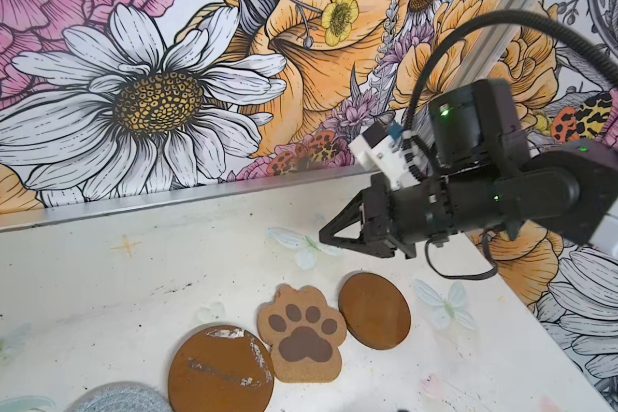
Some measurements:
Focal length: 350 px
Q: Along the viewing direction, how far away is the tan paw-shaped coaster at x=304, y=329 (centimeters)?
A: 44.3 cm
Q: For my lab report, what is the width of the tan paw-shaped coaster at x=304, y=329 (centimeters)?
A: 11.4 cm
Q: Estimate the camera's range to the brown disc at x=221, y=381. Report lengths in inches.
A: 14.5 in
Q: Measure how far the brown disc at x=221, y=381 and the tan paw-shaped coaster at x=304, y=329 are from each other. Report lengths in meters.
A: 0.117 m
